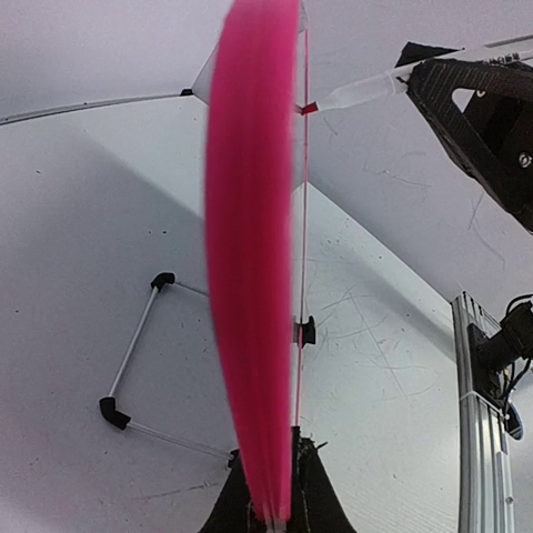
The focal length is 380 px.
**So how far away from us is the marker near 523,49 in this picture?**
12.4 cm

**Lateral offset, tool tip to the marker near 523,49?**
10.5 cm right

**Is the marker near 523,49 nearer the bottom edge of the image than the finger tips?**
no

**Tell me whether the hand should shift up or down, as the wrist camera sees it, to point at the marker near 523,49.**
up

